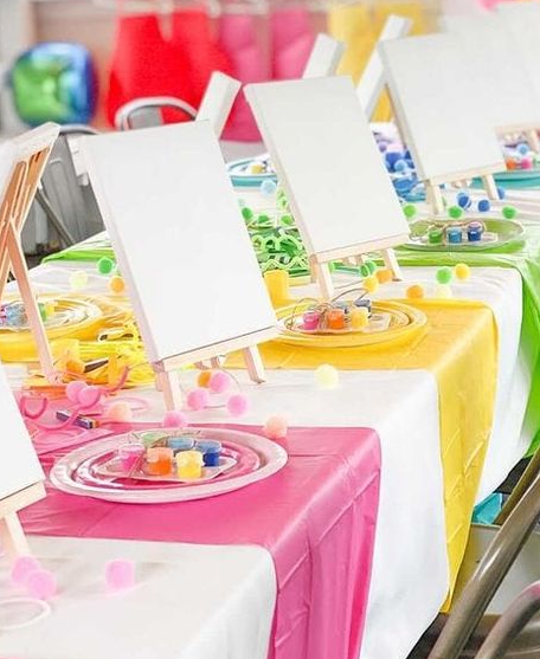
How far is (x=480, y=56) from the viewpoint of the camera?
3.58 meters

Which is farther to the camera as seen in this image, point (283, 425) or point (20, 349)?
point (20, 349)

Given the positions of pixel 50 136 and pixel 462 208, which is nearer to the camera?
pixel 50 136

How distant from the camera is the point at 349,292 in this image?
8.32 ft

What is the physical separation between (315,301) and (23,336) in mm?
495

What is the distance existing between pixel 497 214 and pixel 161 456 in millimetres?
1620

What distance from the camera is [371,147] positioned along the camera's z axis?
8.59 feet

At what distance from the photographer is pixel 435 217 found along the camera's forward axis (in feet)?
10.2

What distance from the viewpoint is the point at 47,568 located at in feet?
4.85

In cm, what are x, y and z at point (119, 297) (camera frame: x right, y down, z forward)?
(-25, -5, 255)

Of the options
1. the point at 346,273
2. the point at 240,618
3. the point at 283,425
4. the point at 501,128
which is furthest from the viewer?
the point at 501,128

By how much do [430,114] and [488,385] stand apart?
95cm

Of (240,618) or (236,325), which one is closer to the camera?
(240,618)

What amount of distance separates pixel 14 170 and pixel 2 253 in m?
0.15

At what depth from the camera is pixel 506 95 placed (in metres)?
3.72

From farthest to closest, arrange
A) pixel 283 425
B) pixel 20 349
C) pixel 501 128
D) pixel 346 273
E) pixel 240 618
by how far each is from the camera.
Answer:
pixel 501 128
pixel 346 273
pixel 20 349
pixel 283 425
pixel 240 618

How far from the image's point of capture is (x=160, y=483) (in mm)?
1650

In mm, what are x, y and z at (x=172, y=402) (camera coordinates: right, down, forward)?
(-121, 90, 1918)

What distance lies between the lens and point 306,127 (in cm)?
252

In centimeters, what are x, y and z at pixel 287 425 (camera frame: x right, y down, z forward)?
(2, 12, 187)

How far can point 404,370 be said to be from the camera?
2086 mm

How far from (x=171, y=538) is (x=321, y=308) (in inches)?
34.0

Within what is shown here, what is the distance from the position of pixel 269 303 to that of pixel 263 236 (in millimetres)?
845
